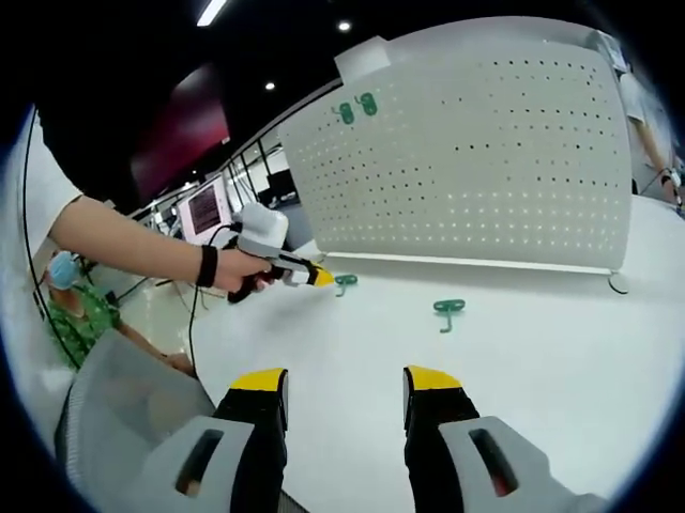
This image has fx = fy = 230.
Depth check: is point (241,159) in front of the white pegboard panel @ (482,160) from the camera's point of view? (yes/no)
No
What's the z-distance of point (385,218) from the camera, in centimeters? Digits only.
43.6
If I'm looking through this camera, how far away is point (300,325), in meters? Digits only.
0.362
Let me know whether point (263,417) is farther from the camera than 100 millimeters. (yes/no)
No
